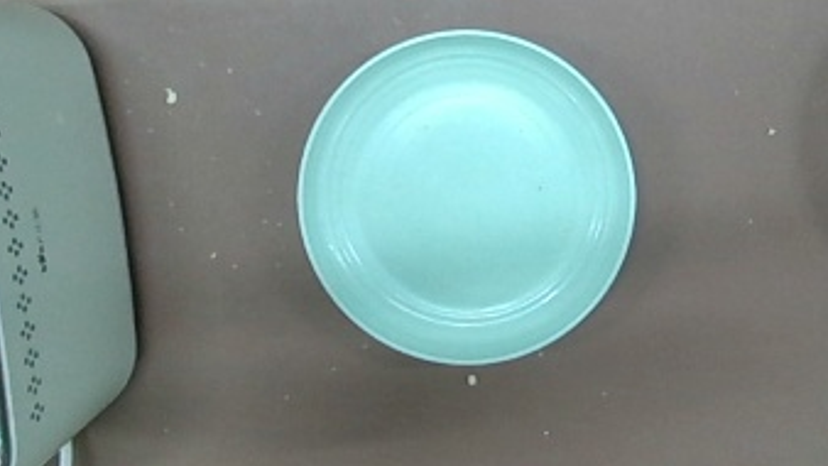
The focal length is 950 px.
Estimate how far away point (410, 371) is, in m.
0.597
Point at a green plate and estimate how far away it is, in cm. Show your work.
Position in the image: (466, 202)
Opposite edges: (300, 198), (633, 198)
Span in the image = 633 − 300 = 333 px
True span ≈ 19.8 cm
Depth = focal length × true span ÷ span in the image = 950 × 19.8 ÷ 333 = 56.5 cm
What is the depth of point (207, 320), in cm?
59.2
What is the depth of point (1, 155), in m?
0.438
